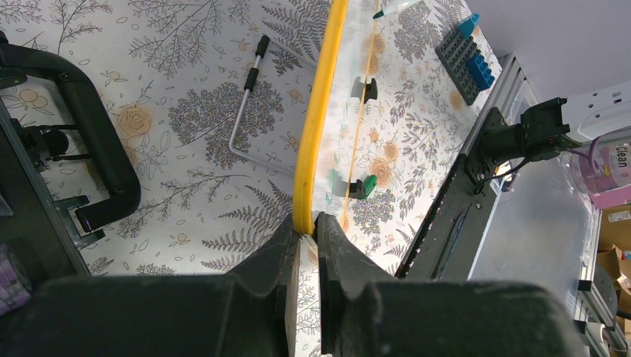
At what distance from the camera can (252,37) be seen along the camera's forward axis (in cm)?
37.3

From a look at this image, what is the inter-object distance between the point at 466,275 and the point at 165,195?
1.567 ft

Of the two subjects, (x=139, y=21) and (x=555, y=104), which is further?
(x=555, y=104)

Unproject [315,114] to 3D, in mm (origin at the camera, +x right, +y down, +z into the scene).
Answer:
(0, -17, 81)

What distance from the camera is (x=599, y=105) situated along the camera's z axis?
0.455 m

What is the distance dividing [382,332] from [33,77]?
338 mm

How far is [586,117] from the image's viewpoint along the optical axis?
464mm

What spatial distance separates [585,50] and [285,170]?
76.0 cm

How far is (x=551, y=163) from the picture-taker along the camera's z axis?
2.626ft

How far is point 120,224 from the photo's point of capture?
0.271 metres

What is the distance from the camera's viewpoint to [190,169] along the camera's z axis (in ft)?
1.018

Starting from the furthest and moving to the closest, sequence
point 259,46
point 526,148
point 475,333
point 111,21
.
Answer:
1. point 526,148
2. point 259,46
3. point 111,21
4. point 475,333

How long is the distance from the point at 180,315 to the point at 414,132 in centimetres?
52.2

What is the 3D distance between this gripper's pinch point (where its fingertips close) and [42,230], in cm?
18.4

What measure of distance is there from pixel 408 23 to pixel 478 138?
0.252m

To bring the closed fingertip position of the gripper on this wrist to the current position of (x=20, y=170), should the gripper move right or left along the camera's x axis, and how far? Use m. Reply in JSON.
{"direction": "left", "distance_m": 0.188}

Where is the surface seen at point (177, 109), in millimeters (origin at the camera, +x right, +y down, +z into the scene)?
(-137, -71, 312)

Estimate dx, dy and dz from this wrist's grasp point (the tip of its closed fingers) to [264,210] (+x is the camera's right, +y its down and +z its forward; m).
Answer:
(-0.055, 0.012, 0.199)

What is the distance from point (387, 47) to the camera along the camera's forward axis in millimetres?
509

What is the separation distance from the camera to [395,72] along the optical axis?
51.1cm

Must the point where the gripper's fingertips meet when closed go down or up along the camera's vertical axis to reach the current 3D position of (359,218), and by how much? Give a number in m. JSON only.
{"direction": "down", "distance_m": 0.029}

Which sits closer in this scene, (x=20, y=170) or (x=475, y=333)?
(x=475, y=333)

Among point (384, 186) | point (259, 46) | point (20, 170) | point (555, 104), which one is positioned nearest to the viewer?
point (20, 170)

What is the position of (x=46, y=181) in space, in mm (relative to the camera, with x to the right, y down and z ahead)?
(-211, -1, 247)

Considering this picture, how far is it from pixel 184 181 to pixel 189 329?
299 millimetres

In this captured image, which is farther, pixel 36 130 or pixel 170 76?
pixel 170 76

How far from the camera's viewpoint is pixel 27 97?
0.819 ft
